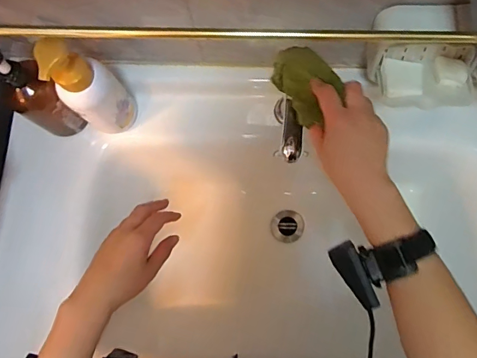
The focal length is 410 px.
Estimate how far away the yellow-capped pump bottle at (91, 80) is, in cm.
57.2
